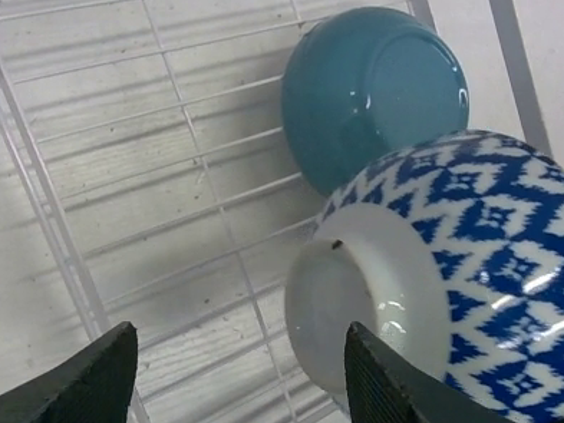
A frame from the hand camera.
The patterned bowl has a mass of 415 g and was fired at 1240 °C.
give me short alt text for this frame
Two bowls on a wire rack, seen from a gripper
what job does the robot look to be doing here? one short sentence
It seems to be loading or unloading bowls at a wire dish rack.
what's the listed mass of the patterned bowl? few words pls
415 g
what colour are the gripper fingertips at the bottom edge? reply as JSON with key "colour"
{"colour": "black"}
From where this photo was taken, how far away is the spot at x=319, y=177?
29.9 cm
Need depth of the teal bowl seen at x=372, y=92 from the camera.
28.5 cm
